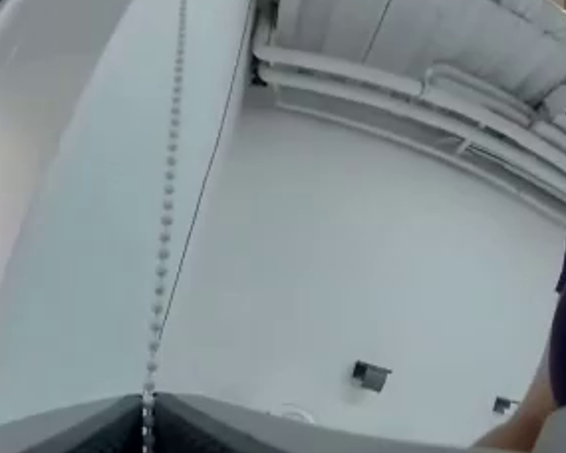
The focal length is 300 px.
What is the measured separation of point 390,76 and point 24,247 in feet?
6.892

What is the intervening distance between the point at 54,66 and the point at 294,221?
1.712 meters

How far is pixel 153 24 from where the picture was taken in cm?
32.4

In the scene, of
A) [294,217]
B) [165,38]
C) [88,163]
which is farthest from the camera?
[294,217]

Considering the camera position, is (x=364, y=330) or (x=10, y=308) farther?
(x=364, y=330)

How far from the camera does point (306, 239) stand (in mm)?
1887

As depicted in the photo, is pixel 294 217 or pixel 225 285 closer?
pixel 225 285

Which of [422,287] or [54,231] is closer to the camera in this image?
[54,231]

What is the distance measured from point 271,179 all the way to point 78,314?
5.635 ft

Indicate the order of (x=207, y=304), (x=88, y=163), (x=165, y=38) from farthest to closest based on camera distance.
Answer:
(x=207, y=304) > (x=165, y=38) > (x=88, y=163)

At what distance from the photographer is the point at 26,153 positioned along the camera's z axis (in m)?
0.185

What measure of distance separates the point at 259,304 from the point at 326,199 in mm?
787

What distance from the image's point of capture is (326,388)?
165.5 cm

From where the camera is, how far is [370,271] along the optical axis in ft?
6.388

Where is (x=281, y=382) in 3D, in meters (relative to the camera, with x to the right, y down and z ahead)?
(0.036, 0.844, 1.589)

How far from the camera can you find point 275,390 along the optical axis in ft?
5.128

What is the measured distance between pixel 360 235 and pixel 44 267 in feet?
6.307

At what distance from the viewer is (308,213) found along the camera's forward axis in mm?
1941

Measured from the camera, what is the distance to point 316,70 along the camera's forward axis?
189.8 cm

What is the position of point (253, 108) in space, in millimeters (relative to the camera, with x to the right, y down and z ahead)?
(-170, -823, 2089)

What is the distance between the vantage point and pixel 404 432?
1.708 m

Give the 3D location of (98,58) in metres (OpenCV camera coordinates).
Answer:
(-0.155, -0.164, 0.224)

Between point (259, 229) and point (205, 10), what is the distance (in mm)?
1341
